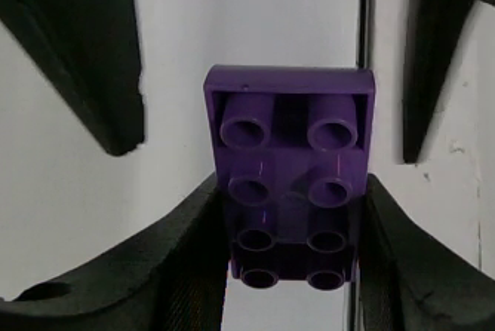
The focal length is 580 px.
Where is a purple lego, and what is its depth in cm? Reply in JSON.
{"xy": [292, 129], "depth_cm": 11.4}
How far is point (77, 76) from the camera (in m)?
0.10
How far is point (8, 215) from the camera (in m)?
0.33
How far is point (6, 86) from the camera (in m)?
0.35
